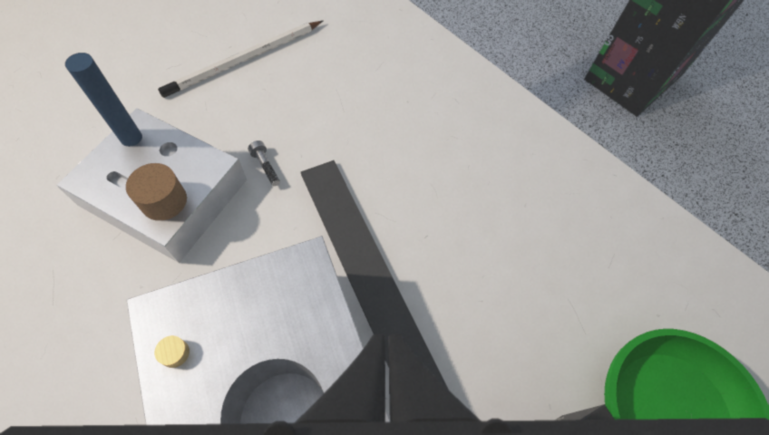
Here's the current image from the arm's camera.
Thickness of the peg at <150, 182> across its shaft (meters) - 0.026 meters
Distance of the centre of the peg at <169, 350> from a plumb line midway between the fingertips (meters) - 0.090 meters
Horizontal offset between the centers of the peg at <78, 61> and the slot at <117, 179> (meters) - 0.030 meters
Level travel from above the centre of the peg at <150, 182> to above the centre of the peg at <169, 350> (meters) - 0.100 meters
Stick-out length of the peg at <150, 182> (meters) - 0.020 meters
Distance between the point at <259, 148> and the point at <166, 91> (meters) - 0.087 meters
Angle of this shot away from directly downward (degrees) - 28 degrees
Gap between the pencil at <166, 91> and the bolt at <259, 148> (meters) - 0.075 meters
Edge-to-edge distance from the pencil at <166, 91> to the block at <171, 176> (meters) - 0.028 meters
